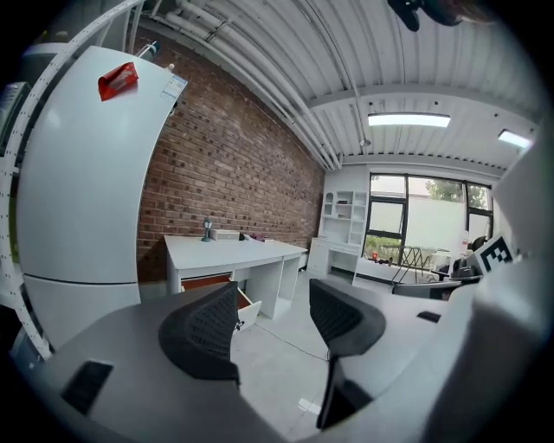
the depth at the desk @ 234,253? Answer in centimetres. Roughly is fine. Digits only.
83

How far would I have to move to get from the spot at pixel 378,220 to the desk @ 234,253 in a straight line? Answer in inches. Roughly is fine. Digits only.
136

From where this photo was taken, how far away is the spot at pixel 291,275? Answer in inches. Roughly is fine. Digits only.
55

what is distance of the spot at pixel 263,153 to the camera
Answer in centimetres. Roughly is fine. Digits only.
153

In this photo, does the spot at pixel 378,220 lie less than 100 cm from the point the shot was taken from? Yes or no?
no

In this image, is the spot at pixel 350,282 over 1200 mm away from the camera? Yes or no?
yes

